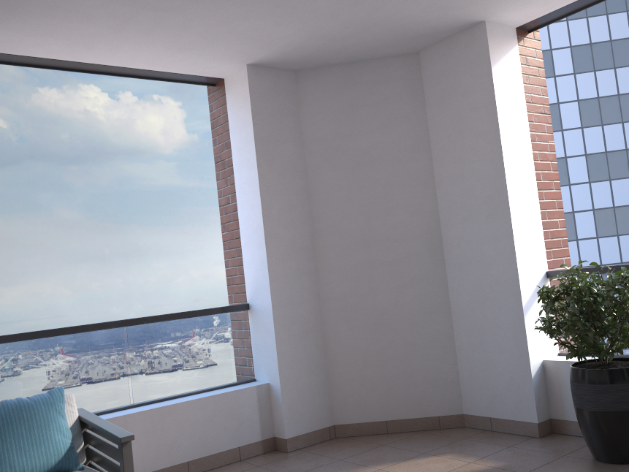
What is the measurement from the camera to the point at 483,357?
4.67 meters

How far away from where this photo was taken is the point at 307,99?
16.9 feet

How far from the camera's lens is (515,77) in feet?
15.3

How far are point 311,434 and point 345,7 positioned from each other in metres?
3.04

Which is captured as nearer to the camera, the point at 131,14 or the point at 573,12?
the point at 131,14

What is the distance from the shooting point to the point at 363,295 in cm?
501

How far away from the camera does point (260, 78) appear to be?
196 inches

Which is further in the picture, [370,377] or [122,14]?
[370,377]

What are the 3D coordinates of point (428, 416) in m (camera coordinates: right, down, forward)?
(0.86, 1.36, 4.89)

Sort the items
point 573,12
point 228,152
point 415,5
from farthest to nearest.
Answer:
point 228,152
point 573,12
point 415,5

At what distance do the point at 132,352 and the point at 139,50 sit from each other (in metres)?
2.06

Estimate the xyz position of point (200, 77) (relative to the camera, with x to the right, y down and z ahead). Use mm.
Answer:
(-893, -1241, 5108)

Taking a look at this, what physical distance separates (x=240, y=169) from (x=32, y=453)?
2.57m

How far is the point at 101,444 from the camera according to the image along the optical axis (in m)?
3.42

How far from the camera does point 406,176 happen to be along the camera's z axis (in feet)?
16.4

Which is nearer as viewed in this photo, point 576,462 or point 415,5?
point 576,462

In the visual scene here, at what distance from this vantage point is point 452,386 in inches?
192

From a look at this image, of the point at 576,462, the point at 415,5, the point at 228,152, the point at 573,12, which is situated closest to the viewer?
the point at 576,462

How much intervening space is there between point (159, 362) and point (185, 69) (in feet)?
7.11

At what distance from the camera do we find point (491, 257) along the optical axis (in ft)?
15.0

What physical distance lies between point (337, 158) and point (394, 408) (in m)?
1.98

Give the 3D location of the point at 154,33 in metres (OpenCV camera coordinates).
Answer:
(-1.02, -1.29, 4.16)

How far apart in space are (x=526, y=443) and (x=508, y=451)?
0.20m
